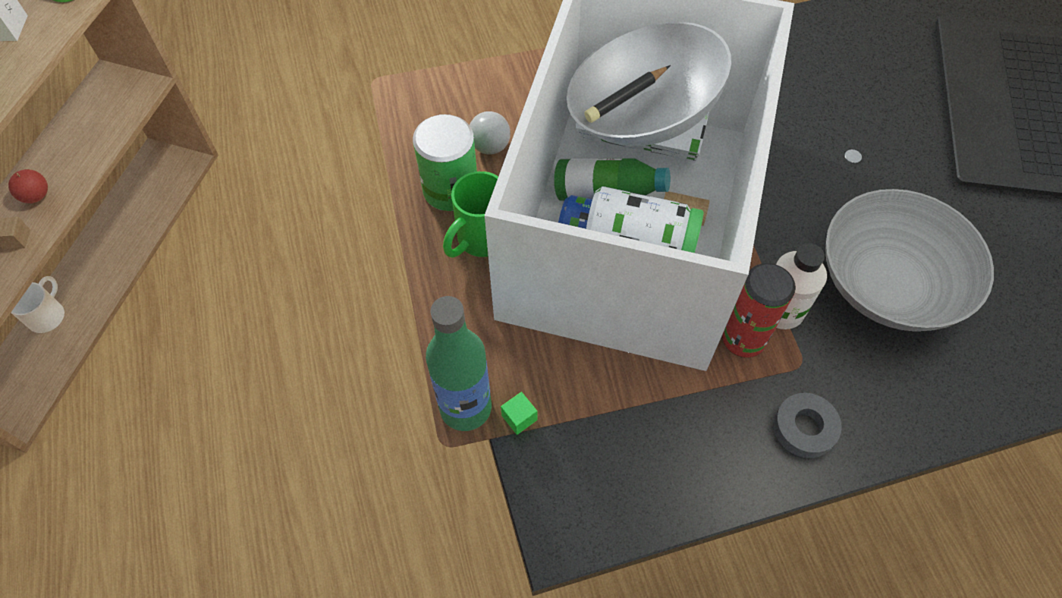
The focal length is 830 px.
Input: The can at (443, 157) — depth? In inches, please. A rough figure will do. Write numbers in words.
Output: Thirty-nine inches
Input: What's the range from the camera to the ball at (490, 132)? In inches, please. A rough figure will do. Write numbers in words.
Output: Forty-three inches
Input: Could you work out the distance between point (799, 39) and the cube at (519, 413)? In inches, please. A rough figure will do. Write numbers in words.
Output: Twenty-nine inches
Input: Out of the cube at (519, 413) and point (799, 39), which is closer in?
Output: The cube at (519, 413)
